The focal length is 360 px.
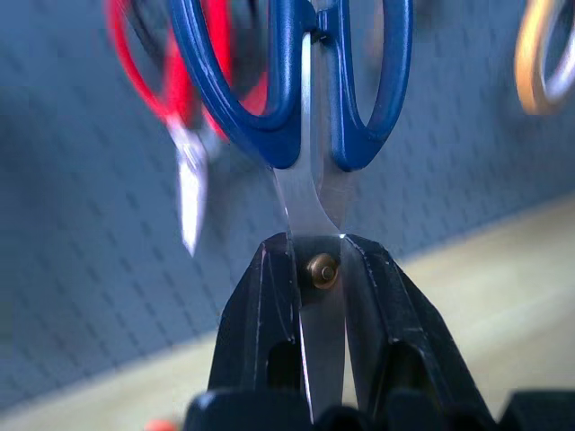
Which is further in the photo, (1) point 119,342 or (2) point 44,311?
(1) point 119,342

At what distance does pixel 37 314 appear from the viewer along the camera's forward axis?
26.7 cm

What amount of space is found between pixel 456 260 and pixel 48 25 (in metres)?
0.372

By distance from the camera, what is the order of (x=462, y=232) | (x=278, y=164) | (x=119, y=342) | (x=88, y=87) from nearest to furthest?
(x=278, y=164) → (x=88, y=87) → (x=119, y=342) → (x=462, y=232)

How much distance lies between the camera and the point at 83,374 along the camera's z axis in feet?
1.018

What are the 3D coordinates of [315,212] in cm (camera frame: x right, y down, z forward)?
(0.8, -0.1, 10.1)

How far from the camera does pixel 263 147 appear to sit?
9.0 cm

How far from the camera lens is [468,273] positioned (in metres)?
0.339

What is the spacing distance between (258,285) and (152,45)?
0.164 metres

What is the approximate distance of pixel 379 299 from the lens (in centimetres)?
7.2

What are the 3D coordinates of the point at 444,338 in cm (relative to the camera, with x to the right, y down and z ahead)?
(3.0, 2.3, 6.7)

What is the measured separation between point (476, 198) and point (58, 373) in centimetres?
42.4

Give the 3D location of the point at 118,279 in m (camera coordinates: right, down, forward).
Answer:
(-0.132, 0.049, 0.274)

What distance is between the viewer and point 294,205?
3.92 inches

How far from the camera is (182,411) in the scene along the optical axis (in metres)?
0.281

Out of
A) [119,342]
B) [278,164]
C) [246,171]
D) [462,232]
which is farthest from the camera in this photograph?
[462,232]

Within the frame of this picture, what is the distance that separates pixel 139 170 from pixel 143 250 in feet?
0.217

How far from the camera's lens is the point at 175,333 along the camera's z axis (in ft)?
1.049

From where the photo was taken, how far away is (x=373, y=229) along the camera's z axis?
0.335 metres

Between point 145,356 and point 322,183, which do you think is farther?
point 145,356

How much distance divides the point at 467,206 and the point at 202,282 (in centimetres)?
27.3

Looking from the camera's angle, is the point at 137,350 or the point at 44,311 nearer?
the point at 44,311

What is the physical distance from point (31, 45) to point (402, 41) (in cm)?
19.0
